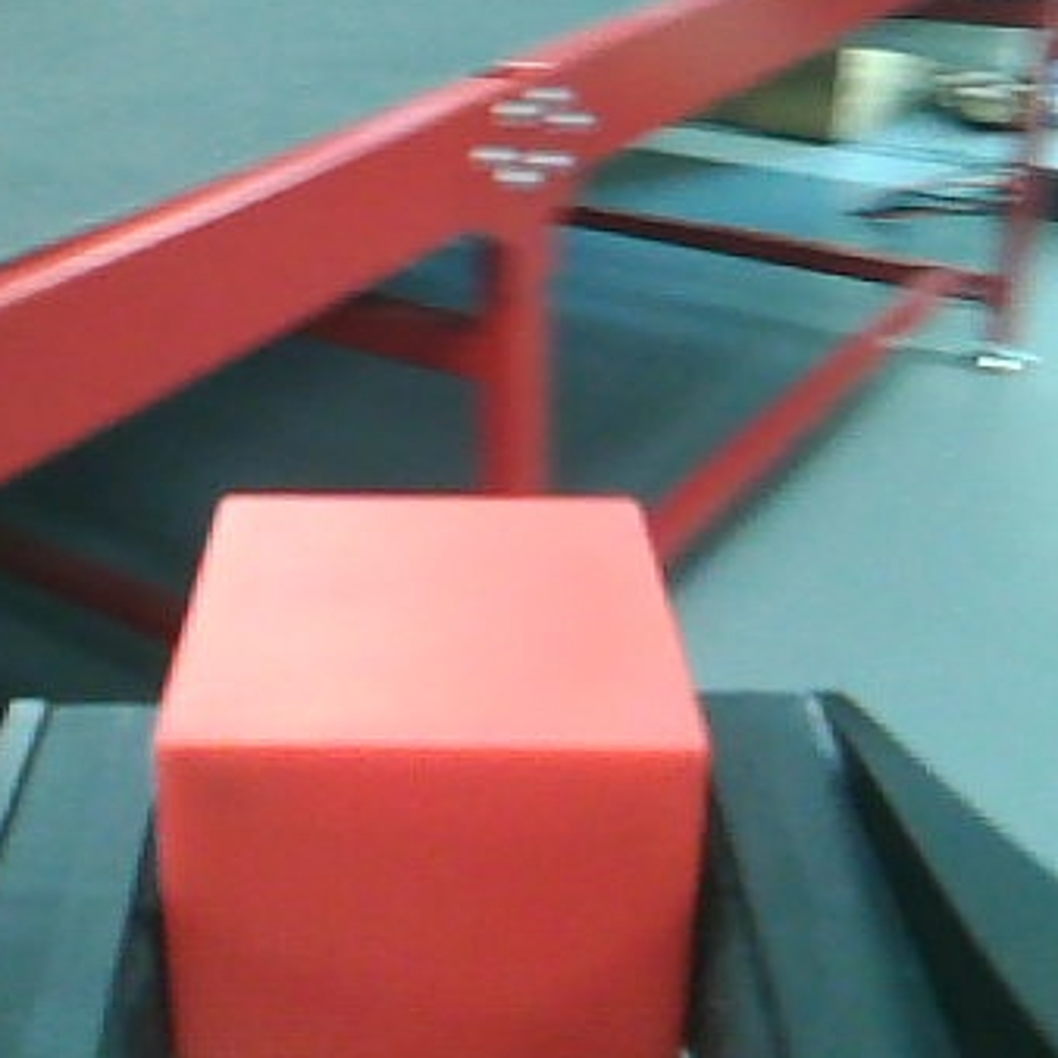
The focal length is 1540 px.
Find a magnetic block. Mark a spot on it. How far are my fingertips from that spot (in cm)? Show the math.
Where the fingertips would meet: at (412, 763), depth ≈ 12.0 cm
Magnetic block: at (433, 843), depth ≈ 9.7 cm
Forward = object depth - fingertip depth = 9.7 - 12.0 = -2.3 cm
Right of the fingertips ≈ 0.1 cm
Down from the fingertips ≈ -0.1 cm
Total distance = √(forward² + right² + down²) = √((-2.3)² + 0.1² + (-0.1)²) = 2.3 cm
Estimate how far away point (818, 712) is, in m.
0.11
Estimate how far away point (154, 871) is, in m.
0.11
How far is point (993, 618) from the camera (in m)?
2.16
